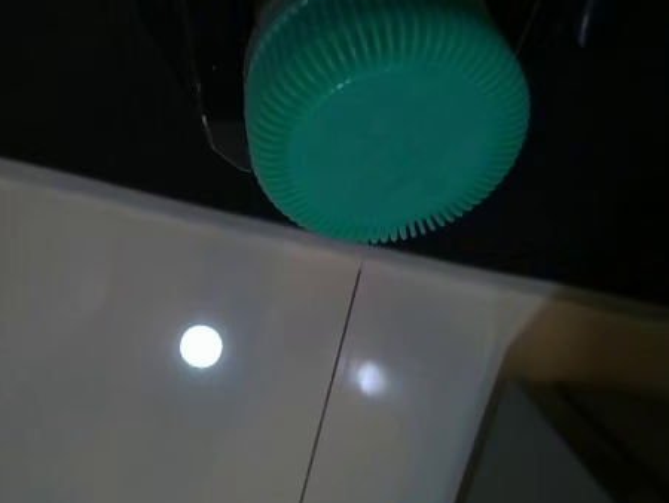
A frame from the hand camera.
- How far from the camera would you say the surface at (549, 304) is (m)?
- 0.729 m from the camera.
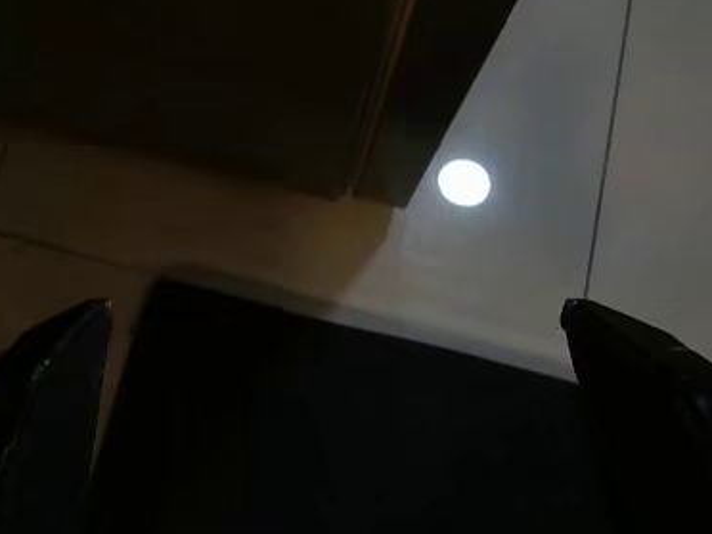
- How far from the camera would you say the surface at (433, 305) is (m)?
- 0.720 m from the camera.
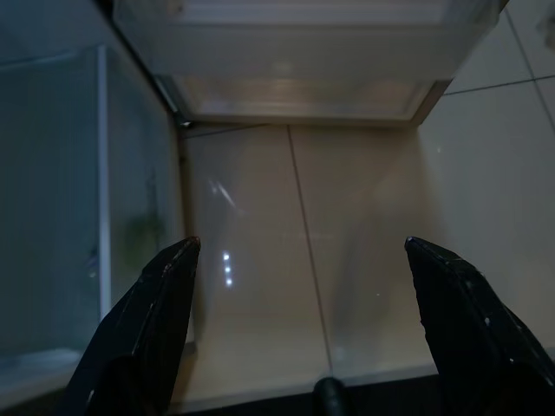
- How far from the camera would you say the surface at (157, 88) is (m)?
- 0.659 m from the camera.
